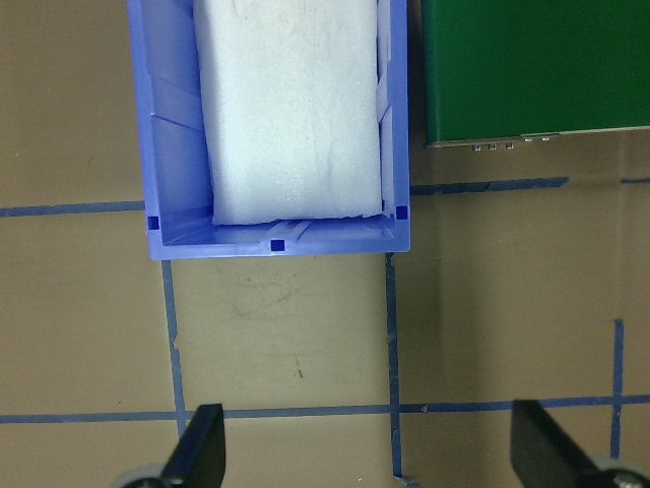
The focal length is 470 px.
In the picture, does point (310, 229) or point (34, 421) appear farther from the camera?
point (34, 421)

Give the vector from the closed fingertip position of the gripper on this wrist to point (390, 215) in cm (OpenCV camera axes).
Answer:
(3.9, -8.3, 22.3)

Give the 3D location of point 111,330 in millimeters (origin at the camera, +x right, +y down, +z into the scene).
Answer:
(-239, 94, 519)

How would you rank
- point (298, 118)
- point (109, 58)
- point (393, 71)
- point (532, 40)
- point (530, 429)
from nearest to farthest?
point (530, 429), point (393, 71), point (532, 40), point (298, 118), point (109, 58)

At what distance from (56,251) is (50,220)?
3.4 cm

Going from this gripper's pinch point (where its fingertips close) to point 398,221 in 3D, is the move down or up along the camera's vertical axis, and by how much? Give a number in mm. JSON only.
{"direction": "up", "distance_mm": 76}

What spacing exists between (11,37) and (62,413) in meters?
0.409

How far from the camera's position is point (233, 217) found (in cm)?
46.1

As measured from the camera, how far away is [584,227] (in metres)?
0.484

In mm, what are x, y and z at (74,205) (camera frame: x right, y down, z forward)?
(-270, -43, 502)

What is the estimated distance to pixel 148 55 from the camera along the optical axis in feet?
1.147

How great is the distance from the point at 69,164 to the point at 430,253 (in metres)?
0.391

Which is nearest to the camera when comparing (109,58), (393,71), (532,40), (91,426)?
(393,71)

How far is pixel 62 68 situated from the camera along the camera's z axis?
48.3 centimetres

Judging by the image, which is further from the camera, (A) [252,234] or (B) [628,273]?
(B) [628,273]

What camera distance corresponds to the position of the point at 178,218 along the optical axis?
0.392 metres

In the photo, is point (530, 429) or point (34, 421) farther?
point (34, 421)

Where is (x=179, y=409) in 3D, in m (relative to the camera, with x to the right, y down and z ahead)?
(-0.167, 0.183, 0.529)

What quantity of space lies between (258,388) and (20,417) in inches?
10.98

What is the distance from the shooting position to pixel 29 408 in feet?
1.759

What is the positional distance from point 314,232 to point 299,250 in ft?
0.171

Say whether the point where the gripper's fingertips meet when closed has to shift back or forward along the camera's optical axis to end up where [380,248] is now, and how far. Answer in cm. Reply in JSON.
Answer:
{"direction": "forward", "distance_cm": 19.1}

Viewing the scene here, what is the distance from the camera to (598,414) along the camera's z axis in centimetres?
51.0

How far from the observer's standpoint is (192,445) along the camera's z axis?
0.394 ft

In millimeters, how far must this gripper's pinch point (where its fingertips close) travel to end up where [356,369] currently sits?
363

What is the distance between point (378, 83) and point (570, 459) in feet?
1.241

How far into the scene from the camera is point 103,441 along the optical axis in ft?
1.765
